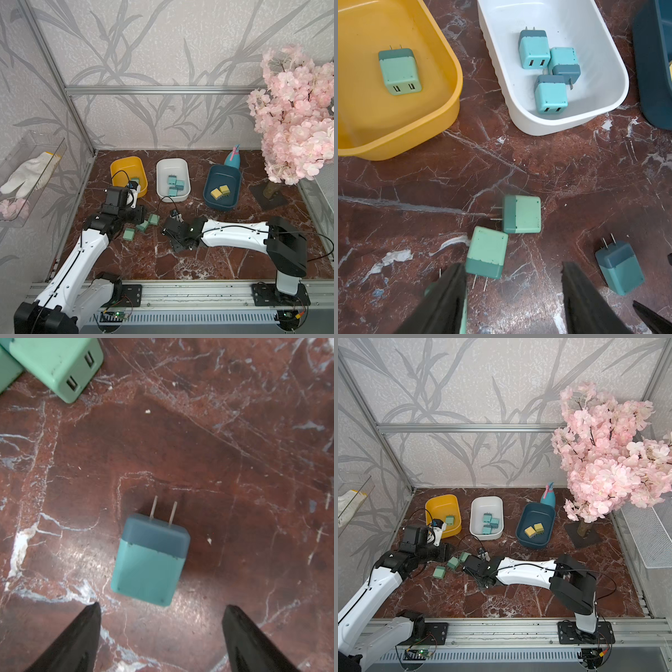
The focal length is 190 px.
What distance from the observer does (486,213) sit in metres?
0.24

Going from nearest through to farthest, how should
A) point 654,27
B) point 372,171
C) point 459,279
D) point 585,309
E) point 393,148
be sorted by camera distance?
point 585,309, point 459,279, point 393,148, point 372,171, point 654,27

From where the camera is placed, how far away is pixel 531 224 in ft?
0.72

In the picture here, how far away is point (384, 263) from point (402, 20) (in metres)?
0.31

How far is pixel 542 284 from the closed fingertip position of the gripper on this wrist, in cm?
16.7

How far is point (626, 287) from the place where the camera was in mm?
217

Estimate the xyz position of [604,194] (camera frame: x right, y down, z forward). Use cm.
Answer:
(14.5, 3.8, 26.6)

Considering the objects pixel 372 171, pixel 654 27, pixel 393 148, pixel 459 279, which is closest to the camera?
pixel 459 279

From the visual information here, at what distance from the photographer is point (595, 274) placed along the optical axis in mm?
241

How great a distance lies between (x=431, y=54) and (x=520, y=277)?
1.018ft

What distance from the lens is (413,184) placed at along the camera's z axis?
9.47 inches

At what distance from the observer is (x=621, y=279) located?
21.7cm

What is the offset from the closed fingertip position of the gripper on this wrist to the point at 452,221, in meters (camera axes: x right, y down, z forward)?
(-0.069, 0.014, 0.140)

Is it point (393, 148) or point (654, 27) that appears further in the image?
point (654, 27)

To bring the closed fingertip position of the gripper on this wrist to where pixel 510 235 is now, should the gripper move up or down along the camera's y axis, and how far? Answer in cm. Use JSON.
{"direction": "down", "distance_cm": 3.2}

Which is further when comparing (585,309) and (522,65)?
(522,65)

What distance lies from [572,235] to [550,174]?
8.2 centimetres

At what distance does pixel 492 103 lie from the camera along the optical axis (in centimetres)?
27.7

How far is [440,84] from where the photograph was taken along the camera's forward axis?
0.884 ft

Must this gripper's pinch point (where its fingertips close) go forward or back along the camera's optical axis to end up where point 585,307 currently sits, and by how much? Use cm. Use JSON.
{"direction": "back", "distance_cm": 3.1}

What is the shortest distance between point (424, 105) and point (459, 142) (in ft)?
0.22

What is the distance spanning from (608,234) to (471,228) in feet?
0.61

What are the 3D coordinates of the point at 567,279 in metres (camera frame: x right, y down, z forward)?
(0.030, 0.050, 0.088)

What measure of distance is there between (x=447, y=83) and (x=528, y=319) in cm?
30.3

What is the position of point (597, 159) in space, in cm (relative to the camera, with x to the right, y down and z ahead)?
(14.0, -1.0, 27.7)

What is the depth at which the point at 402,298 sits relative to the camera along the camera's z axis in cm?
21.3

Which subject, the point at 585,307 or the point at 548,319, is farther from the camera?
the point at 548,319
